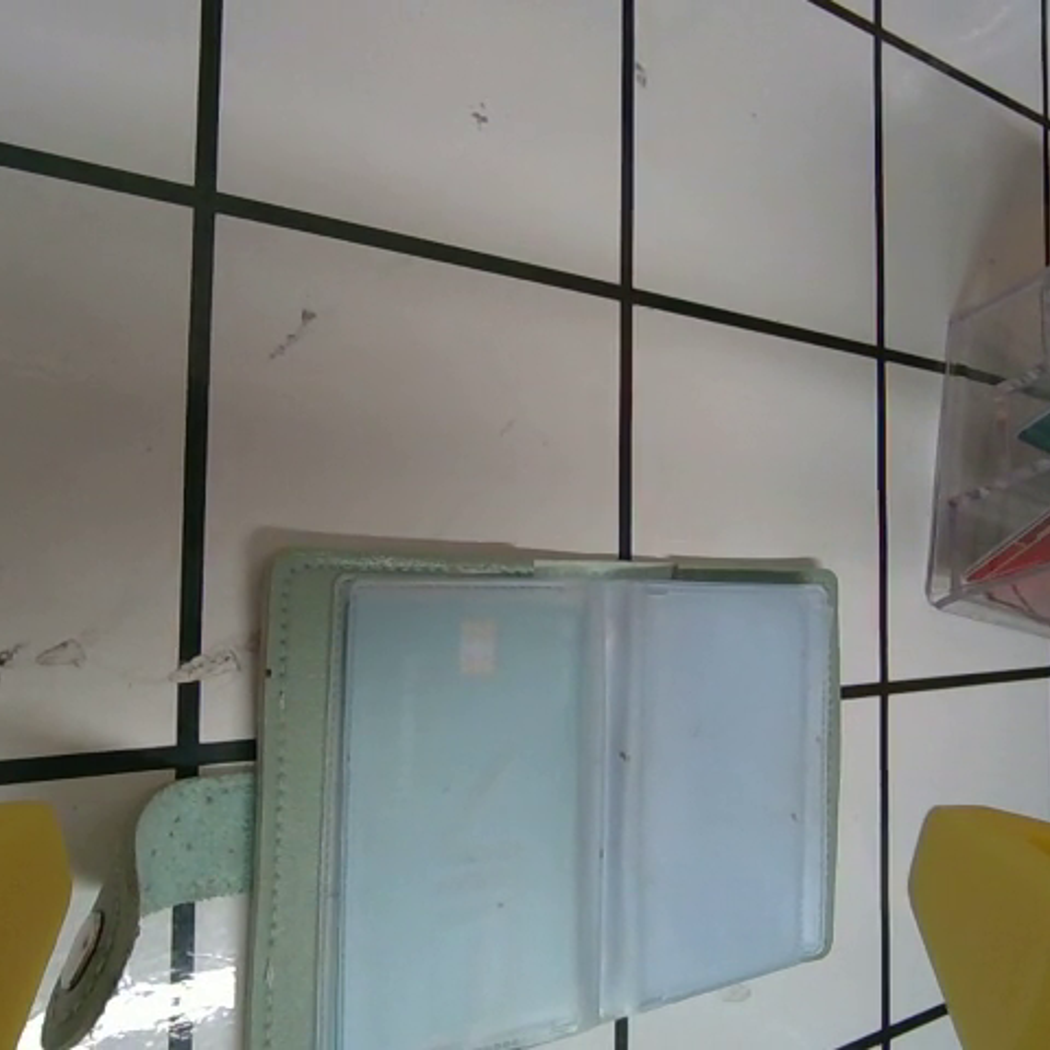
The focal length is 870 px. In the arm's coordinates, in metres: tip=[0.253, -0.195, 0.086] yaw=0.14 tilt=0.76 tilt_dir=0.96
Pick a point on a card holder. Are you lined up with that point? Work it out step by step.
Card holder: at (547, 812)
Where the gripper would land, going straight down: (265, 741)
Error right in the picture ≈ 0.063 m
Error up in the picture ≈ -0.021 m
Picture right, in the arm's axes = (cos(yaw), sin(yaw)) = (cos(0.14), sin(0.14)) = (0.990, 0.140)
Picture up, in the arm's axes = (-sin(yaw), cos(yaw)) = (-0.140, 0.990)
Move = error right × picture right + error up × picture up = 0.063 × (0.990, 0.140) + (-0.021) × (-0.140, 0.990) = (0.065, -0.012) m
Target = tip + move = (0.253, -0.195) + (0.065, -0.012) = (0.318, -0.207) m
Distance to move = √(0.065² + (-0.012)²) = 0.066 m
Lined up (within 0.02 m)? 0.066 ≥ 0.02, so no
